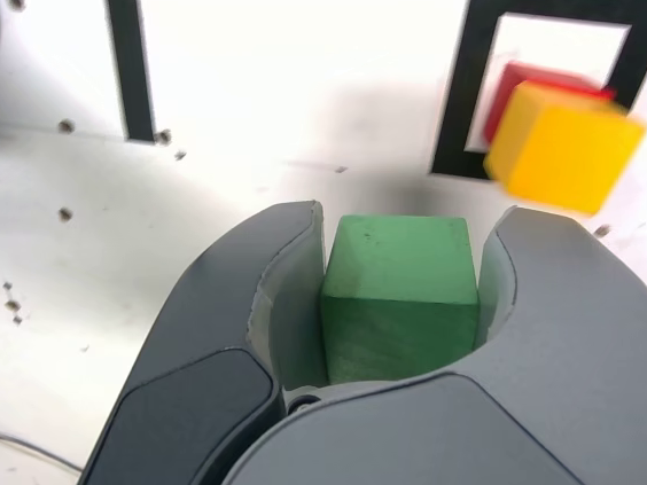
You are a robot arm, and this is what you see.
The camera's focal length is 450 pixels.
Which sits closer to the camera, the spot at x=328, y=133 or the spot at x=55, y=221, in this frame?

The spot at x=328, y=133.

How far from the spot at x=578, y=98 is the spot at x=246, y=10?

16.8 centimeters.

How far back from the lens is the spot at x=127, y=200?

30.4 centimeters.

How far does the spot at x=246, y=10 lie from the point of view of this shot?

23.6 centimeters.

